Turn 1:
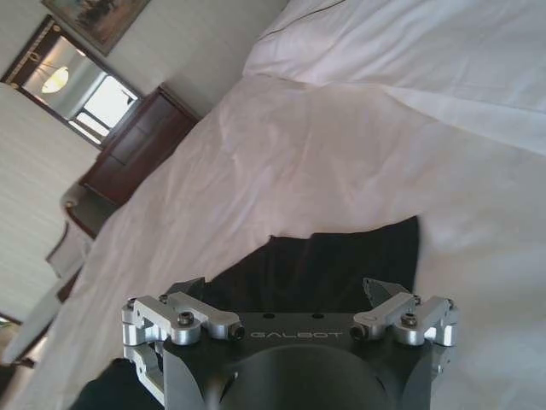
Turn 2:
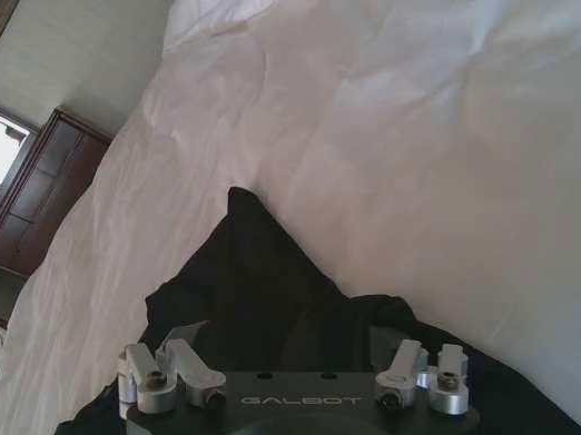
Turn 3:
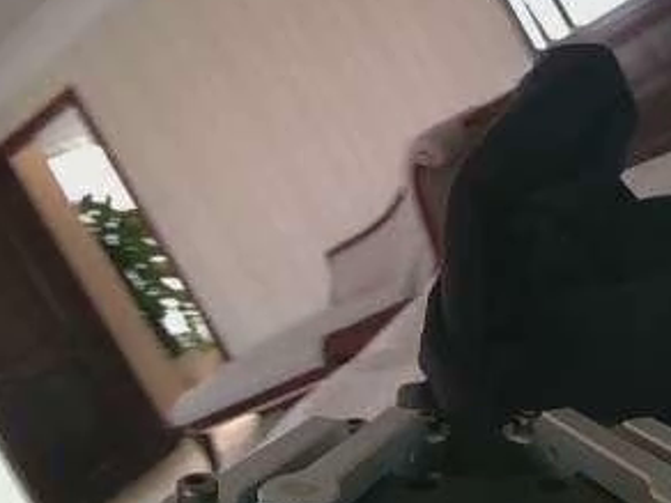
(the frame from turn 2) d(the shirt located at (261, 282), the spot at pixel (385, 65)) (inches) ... 7.4
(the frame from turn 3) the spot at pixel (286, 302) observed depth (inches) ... 182.7
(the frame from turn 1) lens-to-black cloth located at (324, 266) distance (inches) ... 13.9
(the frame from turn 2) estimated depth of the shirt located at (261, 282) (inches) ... 13.2
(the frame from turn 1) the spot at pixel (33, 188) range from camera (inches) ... 132.3
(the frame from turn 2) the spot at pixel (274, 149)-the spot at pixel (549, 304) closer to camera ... spot at pixel (549, 304)
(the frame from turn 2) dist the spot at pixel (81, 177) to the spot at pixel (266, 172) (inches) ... 111.3
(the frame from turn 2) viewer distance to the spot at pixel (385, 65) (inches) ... 13.0
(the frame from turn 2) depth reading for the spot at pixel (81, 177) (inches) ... 112.3
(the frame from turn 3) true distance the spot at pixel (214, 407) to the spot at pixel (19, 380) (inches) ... 57.6
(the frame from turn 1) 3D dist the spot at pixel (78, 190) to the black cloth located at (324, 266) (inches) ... 123.1
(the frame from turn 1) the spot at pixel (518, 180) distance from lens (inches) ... 9.8
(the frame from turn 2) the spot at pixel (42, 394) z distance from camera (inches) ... 24.8
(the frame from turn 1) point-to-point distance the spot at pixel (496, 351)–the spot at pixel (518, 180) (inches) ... 5.0
